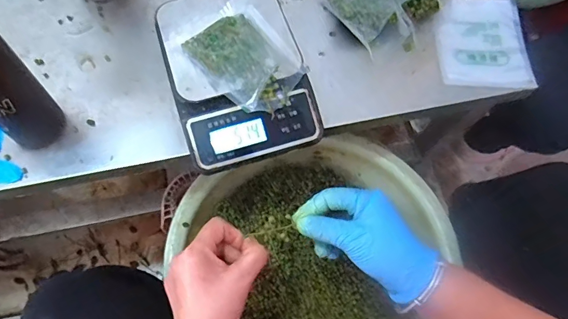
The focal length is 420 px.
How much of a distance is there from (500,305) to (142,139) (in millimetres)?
385

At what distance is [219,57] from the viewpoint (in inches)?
17.23

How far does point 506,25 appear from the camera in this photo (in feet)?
1.848

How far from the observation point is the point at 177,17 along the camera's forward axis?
1.578ft

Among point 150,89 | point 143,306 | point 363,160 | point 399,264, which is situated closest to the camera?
point 399,264

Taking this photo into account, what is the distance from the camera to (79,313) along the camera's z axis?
0.391 metres

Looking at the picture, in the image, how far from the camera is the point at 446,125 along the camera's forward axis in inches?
37.13

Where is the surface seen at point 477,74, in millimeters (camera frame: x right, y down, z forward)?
(236, -104, 532)

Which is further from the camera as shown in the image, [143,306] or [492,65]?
[492,65]

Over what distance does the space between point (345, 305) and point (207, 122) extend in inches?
12.27

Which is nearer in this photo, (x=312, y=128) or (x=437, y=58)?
(x=312, y=128)

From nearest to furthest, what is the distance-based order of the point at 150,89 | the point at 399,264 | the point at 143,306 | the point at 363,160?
the point at 399,264, the point at 143,306, the point at 150,89, the point at 363,160

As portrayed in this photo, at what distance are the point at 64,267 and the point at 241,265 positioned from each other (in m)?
0.647

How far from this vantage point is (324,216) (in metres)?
0.382

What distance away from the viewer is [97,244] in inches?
33.29

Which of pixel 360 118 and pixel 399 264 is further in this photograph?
pixel 360 118

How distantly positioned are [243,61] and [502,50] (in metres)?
0.336

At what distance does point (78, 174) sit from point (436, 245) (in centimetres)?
47.0

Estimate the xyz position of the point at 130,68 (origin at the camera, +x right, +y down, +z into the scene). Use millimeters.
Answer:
(-194, -114, 513)

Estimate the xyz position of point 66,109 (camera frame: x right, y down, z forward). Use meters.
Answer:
(-0.262, -0.061, 0.483)

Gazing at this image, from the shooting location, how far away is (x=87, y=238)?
0.846 meters

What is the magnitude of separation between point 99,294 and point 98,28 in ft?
1.111

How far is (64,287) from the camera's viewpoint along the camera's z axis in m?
0.395
